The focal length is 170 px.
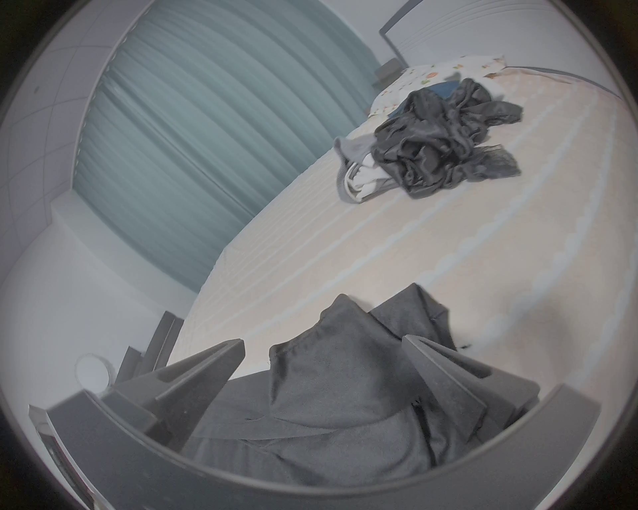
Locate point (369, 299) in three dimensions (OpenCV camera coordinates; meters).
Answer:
(0.057, 0.050, 0.188)

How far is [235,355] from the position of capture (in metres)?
0.079

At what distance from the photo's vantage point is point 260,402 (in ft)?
0.581

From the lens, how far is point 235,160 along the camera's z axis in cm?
122.4

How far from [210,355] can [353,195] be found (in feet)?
1.097

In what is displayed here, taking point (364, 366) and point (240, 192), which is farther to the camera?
point (240, 192)

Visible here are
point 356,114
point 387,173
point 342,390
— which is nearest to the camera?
point 342,390

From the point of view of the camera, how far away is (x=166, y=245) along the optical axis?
159.8 centimetres

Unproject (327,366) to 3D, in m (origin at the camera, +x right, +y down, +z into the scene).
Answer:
(0.008, 0.114, 0.159)

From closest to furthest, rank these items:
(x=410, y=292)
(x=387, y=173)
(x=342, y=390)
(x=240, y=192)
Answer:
(x=342, y=390)
(x=410, y=292)
(x=387, y=173)
(x=240, y=192)

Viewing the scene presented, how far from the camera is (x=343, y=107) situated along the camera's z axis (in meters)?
1.055

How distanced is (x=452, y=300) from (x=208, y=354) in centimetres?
18.0

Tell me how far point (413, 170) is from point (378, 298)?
7.36 inches

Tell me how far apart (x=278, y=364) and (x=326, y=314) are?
89 mm

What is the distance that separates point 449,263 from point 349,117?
1450mm

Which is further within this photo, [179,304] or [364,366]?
[179,304]

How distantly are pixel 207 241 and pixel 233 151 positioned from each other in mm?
963

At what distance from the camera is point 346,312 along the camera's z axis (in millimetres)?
189

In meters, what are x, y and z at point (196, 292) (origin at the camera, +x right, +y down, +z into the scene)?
(-1.767, 0.533, 2.128)

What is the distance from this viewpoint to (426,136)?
173mm

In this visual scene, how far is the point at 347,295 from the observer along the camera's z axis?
0.213 meters

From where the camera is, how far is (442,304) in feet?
0.428
